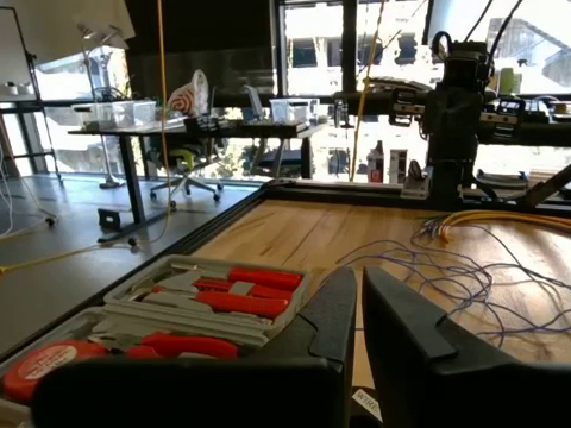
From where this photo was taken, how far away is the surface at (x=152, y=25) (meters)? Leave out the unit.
3.64
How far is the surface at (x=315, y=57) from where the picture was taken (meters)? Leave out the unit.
3.29
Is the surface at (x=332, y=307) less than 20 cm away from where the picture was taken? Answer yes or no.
Yes.
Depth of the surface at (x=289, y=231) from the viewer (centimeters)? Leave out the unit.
67
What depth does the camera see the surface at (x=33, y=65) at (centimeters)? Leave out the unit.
410
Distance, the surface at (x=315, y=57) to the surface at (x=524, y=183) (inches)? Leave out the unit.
112
